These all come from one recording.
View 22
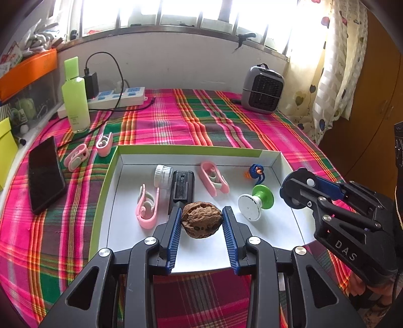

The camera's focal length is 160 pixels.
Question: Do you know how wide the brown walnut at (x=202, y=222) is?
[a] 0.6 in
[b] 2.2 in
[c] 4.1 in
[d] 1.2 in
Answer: d

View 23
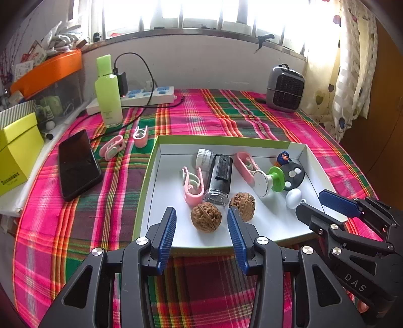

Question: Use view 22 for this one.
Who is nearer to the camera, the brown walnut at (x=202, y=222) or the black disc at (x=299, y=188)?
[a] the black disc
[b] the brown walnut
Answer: b

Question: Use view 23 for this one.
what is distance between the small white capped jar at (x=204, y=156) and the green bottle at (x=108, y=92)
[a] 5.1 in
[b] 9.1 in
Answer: b

